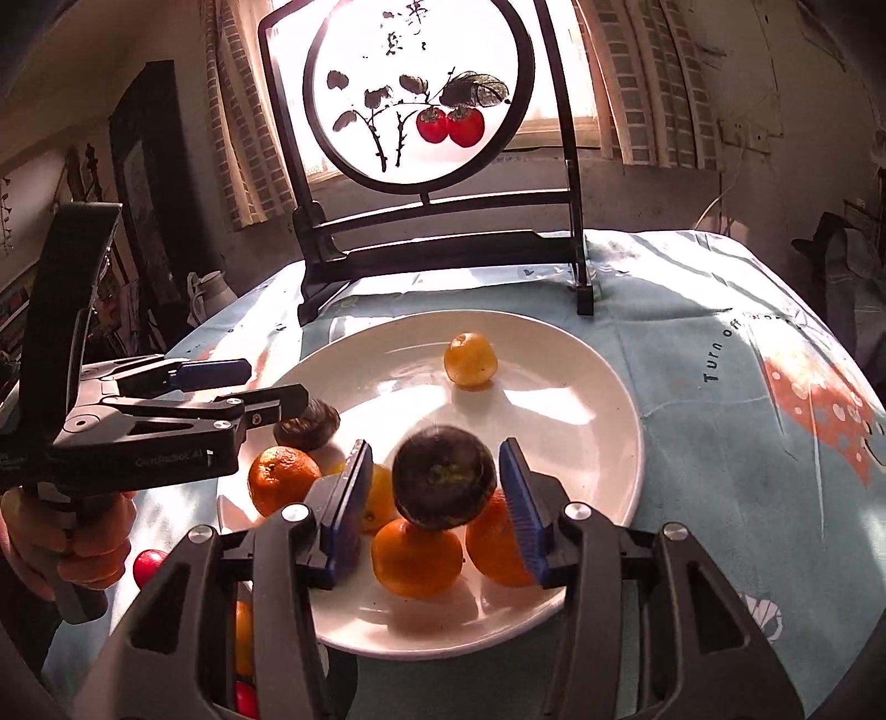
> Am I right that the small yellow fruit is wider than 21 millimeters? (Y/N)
Y.
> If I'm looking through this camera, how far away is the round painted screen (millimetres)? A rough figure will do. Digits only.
289
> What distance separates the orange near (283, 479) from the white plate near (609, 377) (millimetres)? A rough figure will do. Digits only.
197
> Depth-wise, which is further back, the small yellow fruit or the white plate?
small yellow fruit
